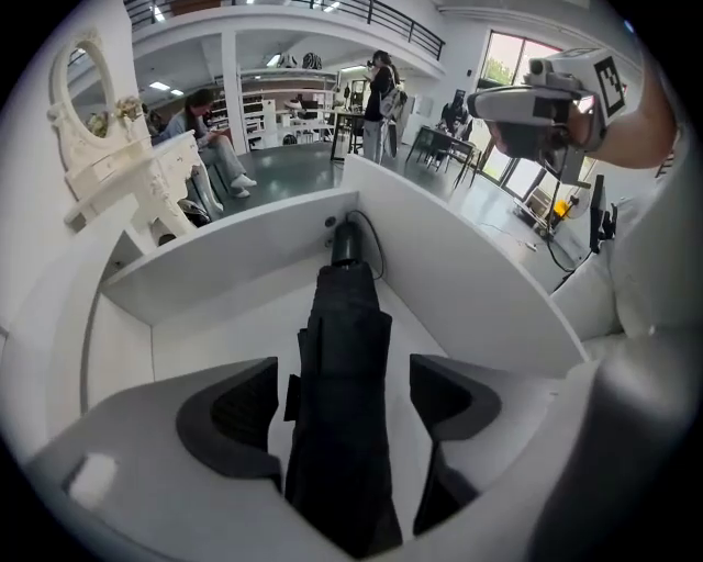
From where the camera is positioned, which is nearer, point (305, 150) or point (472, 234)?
point (472, 234)

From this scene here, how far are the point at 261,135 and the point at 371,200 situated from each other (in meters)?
4.254

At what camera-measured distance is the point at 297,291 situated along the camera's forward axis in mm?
184

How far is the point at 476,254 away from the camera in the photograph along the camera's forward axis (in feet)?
0.316

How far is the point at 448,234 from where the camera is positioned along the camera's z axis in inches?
4.30

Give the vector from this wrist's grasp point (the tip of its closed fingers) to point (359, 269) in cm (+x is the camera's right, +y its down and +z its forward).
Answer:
(0.4, -6.1, 3.2)

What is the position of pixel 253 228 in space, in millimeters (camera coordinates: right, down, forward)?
(-86, -46, 139)

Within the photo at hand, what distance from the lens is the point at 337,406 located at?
0.252 feet

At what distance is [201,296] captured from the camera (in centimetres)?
14.8

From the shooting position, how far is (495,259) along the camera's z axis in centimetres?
8.5

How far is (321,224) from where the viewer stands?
0.185 m

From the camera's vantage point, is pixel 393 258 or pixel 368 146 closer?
pixel 393 258

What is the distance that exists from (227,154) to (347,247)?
1727 millimetres

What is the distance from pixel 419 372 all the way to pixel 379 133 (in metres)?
2.359

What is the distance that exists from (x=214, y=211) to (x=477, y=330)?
6.221 feet

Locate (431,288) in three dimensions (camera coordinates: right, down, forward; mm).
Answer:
(80, 10, 145)

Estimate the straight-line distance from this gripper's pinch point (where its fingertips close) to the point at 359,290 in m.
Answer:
0.047

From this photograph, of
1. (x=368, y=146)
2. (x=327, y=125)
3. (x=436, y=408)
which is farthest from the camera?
(x=327, y=125)

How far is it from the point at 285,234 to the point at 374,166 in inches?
4.48

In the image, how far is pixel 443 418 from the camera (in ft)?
0.211

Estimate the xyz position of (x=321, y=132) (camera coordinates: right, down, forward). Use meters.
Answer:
(-0.594, -3.565, 3.230)

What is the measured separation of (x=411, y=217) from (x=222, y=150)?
178.8cm

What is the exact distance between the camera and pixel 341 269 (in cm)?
14.2

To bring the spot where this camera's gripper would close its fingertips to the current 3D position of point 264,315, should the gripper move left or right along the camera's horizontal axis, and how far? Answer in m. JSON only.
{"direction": "left", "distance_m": 0.094}

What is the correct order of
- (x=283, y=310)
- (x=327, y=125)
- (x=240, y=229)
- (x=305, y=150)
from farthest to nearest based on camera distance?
(x=327, y=125)
(x=305, y=150)
(x=283, y=310)
(x=240, y=229)

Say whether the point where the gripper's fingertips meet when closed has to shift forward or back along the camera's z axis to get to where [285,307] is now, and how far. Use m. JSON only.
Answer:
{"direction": "forward", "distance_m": 0.060}
